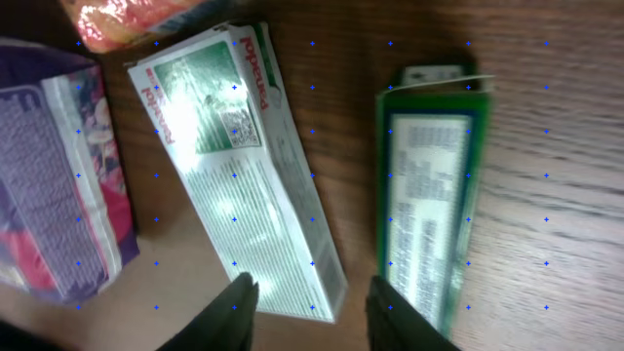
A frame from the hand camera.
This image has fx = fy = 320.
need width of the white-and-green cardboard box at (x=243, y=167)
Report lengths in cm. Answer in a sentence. For the white-and-green cardboard box at (x=243, y=167), the width is 5 centimetres.
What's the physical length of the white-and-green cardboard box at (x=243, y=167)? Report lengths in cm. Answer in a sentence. The maximum extent of the white-and-green cardboard box at (x=243, y=167) is roughly 12 centimetres.
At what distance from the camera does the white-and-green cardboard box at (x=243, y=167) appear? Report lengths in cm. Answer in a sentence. Measured from the camera, the white-and-green cardboard box at (x=243, y=167) is 11 centimetres away.
